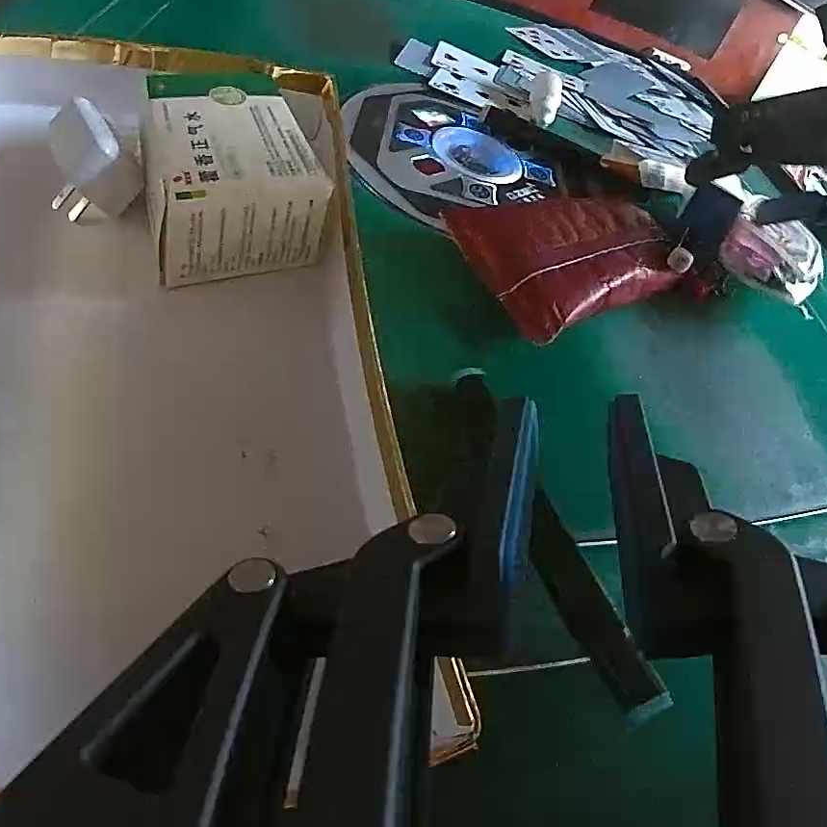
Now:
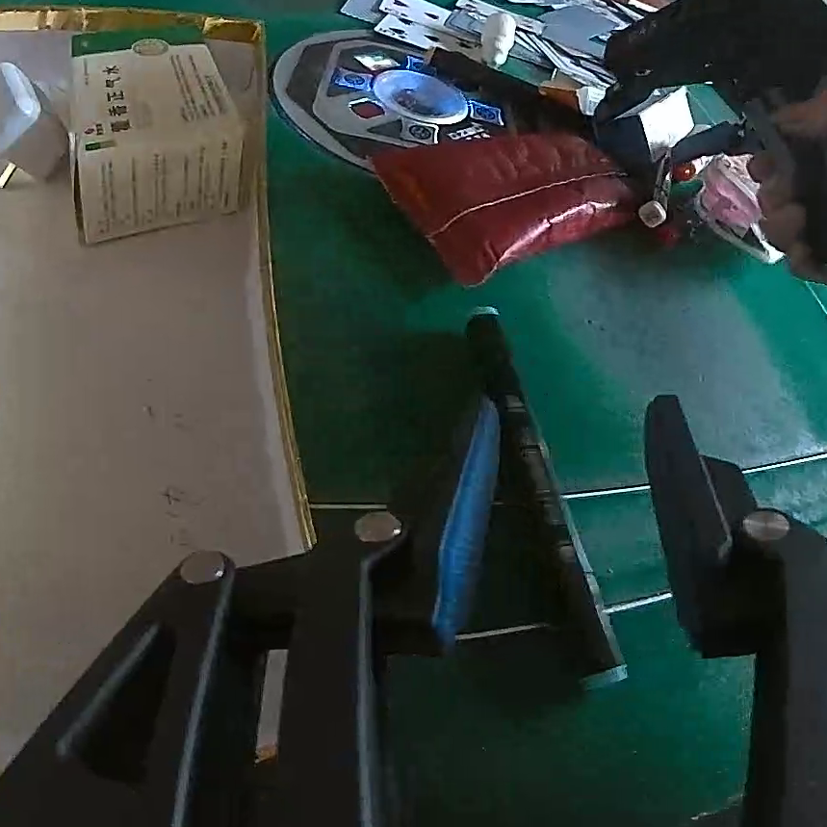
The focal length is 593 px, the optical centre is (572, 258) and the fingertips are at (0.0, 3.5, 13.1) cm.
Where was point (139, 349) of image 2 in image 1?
[229, 394]
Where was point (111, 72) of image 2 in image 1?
[192, 119]
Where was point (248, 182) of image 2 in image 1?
[331, 238]
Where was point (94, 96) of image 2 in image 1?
[179, 143]
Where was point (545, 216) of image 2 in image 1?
[604, 279]
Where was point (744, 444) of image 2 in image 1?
[781, 492]
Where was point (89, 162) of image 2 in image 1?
[178, 209]
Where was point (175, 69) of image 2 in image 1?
[256, 121]
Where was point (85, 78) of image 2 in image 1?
[166, 122]
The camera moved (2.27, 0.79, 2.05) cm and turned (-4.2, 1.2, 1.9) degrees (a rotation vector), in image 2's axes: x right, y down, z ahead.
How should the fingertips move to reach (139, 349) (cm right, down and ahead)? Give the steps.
In image 1: (229, 394)
Lens distortion: too large to triangulate
Depth by eye ≈ 15.8 cm
Right of the camera ≈ -14.5 cm
Down from the camera ≈ 3.1 cm
Offset = (right, down, depth) - fingertips = (-14.5, 3.1, 15.8) - (0.0, 3.5, 13.1) = (-14.5, -0.4, 2.7) cm
If I closed now, would that point be between the fingertips? no
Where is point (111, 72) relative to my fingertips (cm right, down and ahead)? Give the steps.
In image 1: (192, 119)
Lens distortion: too large to triangulate
Depth by eye ≈ 18.0 cm
Right of the camera ≈ -19.0 cm
Down from the camera ≈ -7.7 cm
Offset = (right, down, depth) - fingertips = (-19.0, -7.7, 18.0) - (0.0, 3.5, 13.1) = (-19.0, -11.2, 4.9) cm
If I closed now, would that point be between the fingertips? no
